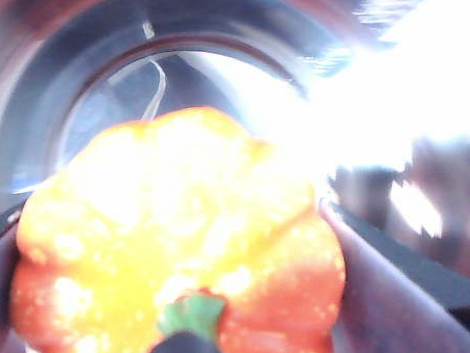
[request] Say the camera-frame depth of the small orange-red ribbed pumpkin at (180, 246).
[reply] roughly 10.0 centimeters
